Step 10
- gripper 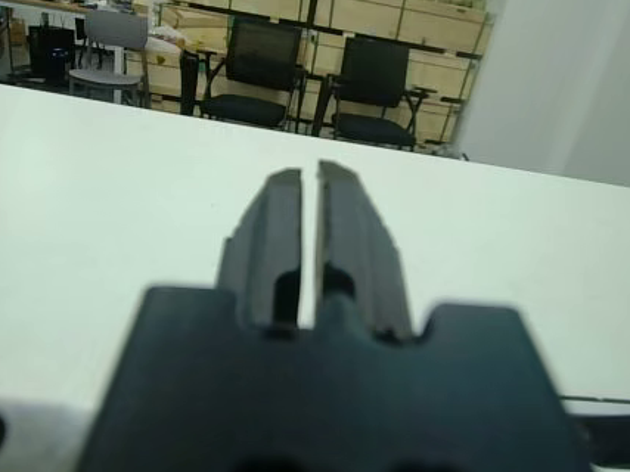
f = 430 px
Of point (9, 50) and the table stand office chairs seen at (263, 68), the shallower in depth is the table stand office chairs seen at (263, 68).
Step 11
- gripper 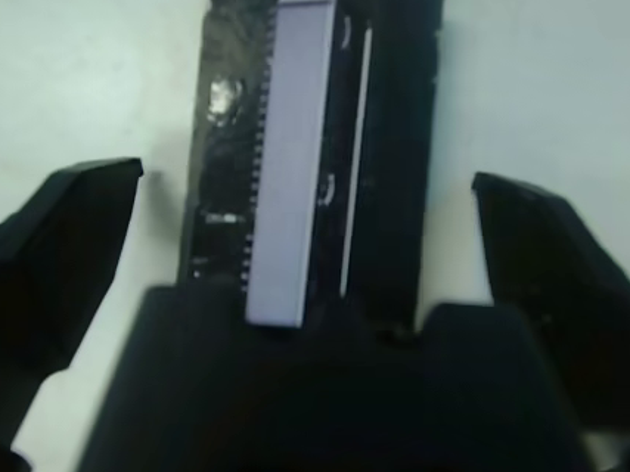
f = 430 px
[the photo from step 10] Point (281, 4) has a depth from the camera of 2.88 metres.
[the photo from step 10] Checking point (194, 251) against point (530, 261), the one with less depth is point (194, 251).
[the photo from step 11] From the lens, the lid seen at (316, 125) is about 0.10 metres away.
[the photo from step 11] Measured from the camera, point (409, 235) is 0.10 metres away.
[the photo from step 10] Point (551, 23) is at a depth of 2.51 metres.
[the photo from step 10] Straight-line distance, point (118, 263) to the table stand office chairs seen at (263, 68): 2.66 metres.
